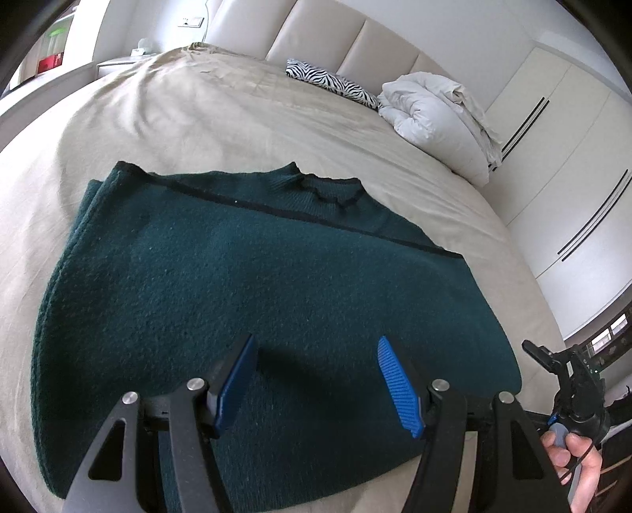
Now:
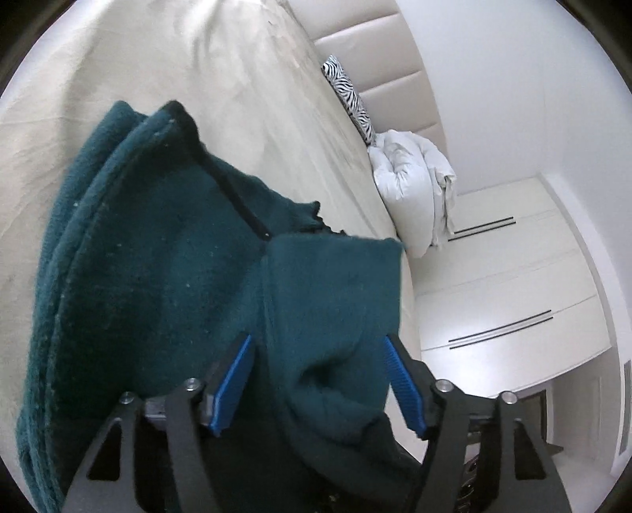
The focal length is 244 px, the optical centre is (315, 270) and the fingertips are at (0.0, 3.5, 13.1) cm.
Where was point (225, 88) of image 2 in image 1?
[173, 135]
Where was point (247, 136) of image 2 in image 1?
[202, 152]
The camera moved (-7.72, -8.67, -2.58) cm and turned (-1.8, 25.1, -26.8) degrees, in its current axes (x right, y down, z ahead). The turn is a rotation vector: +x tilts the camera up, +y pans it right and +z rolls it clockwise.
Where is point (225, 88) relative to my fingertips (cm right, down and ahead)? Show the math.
Same point in image 1: (173, 135)
Lens distortion: too large to triangulate
Estimated depth ≈ 17.9 cm
Right of the camera ≈ -9.0 cm
Down from the camera ≈ -18.2 cm
From the fingertips = (right, down, depth) - fingertips = (-9.0, -18.2, 17.9) - (0.0, 3.5, 13.1) = (-9.0, -21.7, 4.8) cm
Between the fingers? no
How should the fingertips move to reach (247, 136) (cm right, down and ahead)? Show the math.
Same point in image 1: (202, 152)
Lens distortion: significant, but it mostly cancels in the depth
Without the rotation = (202, 152) rotated by (1.8, -25.1, 26.8) degrees = (133, 22)
Disparity in x = 133 - 247 = -114 px
Pixels from centre = 133 - 315 = -182 px
Depth = (focal length × move right - pixels from centre × move ahead) / disparity = (244 × (-7.72) - (-182) × (-2.58)) / (-114) = (-1883.68 - 469.56) / (-114) = -2353.24 / (-114) = 20.6 cm
Right of the camera ≈ -6.7 cm
Down from the camera ≈ -13.2 cm
From the fingertips = (right, down, depth) - fingertips = (-6.7, -13.2, 20.6) - (0.0, 3.5, 13.1) = (-6.7, -16.7, 7.5) cm
Between the fingers? no
